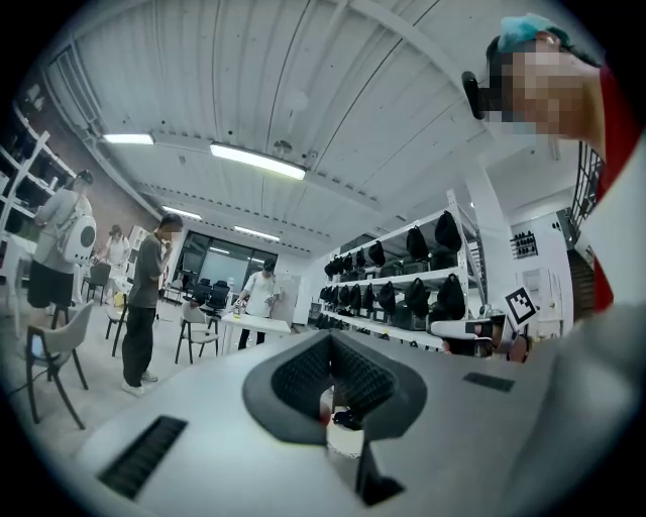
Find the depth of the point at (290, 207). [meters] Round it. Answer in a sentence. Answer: The camera sees the point at (290, 207) at a depth of 3.1 m.
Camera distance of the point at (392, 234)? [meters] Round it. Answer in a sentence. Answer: The estimated depth of the point at (392, 234) from the camera is 1.4 m.
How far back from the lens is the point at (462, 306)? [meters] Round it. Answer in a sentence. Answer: The distance from the camera to the point at (462, 306) is 0.6 m.
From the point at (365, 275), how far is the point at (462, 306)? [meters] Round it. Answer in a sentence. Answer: Taking depth into account, the point at (365, 275) and the point at (462, 306) are 1.3 m apart.
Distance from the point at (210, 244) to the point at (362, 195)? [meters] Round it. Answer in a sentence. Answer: The straight-line distance between the point at (362, 195) and the point at (210, 244) is 5.0 m.
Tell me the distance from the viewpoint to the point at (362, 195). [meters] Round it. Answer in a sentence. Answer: The point at (362, 195) is at a depth of 2.4 m.
